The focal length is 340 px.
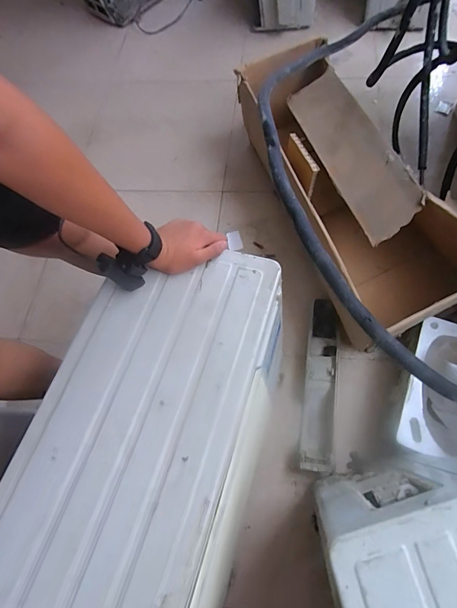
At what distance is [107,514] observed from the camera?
456 mm

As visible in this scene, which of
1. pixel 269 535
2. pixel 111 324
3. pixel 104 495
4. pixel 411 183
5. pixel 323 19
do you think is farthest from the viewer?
pixel 323 19

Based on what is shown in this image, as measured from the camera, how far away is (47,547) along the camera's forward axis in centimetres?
45.4

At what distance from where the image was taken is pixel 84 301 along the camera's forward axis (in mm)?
1206

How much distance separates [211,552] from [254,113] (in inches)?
43.74

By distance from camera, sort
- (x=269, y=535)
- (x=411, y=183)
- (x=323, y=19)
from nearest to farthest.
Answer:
(x=411, y=183), (x=269, y=535), (x=323, y=19)

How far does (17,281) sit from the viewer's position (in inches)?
47.69

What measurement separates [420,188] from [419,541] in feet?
2.402

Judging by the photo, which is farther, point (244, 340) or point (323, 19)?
point (323, 19)

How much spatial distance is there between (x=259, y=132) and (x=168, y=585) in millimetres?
1122

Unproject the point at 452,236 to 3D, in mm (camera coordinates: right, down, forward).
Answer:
(547, -168, 753)

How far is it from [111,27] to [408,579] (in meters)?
2.197

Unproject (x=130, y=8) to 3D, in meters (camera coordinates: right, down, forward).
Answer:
(-0.456, -1.429, 1.624)

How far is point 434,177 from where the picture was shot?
106.4 cm

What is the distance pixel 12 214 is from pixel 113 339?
25.2 cm

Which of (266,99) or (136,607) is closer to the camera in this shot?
(136,607)

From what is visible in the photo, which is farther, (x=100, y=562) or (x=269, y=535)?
(x=269, y=535)

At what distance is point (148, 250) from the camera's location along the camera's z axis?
49.9 cm

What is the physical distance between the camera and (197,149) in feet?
4.332

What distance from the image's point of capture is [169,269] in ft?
1.783

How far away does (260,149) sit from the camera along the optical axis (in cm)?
114.1

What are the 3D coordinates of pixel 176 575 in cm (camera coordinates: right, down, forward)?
(-5.3, 30.0, 41.5)

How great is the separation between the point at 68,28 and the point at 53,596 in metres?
2.296
